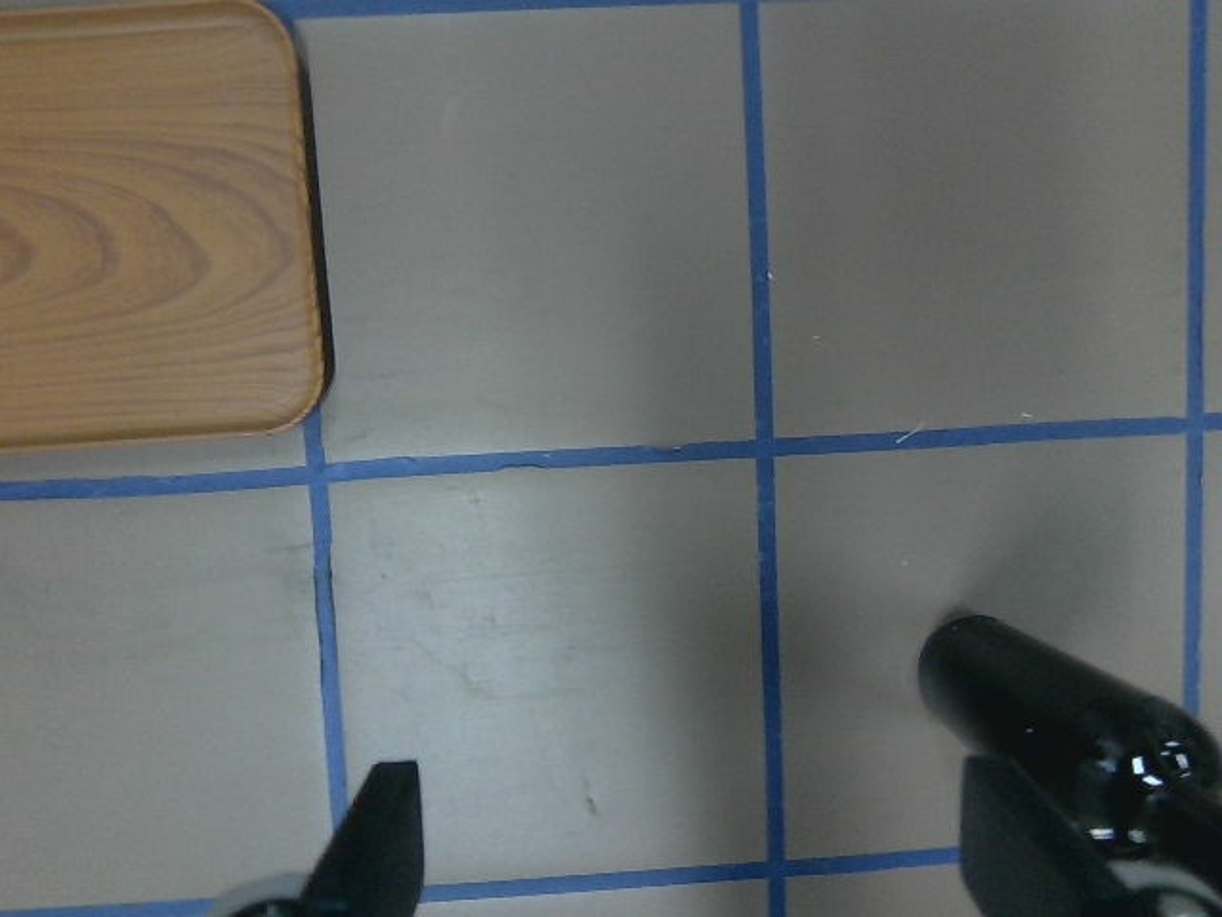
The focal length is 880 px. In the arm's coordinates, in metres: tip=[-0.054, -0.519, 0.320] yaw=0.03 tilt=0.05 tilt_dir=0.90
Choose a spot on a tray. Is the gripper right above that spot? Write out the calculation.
Tray: pixel (163, 316)
Going straight down, the gripper lands at: (620, 526)
Offset right in the picture ≈ -0.239 m
Offset up in the picture ≈ 0.115 m
Picture right, in the arm's axes = (cos(yaw), sin(yaw)) = (cos(0.03), sin(0.03)) = (1.000, 0.030)
Picture up, in the arm's axes = (-sin(yaw), cos(yaw)) = (-0.030, 1.000)
Move = offset right × picture right + offset up × picture up = -0.239 × (1.000, 0.030) + 0.115 × (-0.030, 1.000) = (-0.242, 0.108) m
Goal = tip + move = (-0.054, -0.519) + (-0.242, 0.108) = (-0.296, -0.411) m
Distance to move = √((-0.242)² + 0.108²) = 0.265 m
Lined up (within 0.02 m)? 0.265 ≥ 0.02, so no
